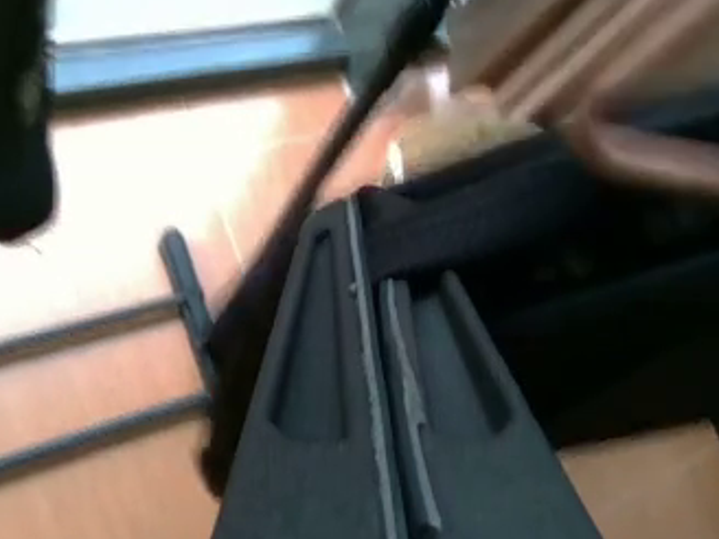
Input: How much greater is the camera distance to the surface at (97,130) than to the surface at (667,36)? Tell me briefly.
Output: 0.18 metres.
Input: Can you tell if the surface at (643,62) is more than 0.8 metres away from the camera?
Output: Yep.
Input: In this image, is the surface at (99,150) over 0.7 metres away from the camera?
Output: Yep.
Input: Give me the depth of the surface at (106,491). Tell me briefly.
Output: Approximately 1.04 metres.
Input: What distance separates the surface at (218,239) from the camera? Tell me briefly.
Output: It's roughly 1.26 metres from the lens.
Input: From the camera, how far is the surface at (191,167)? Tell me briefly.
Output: Its depth is about 1.29 metres.
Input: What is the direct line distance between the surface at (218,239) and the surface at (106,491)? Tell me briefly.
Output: It's about 0.47 metres.
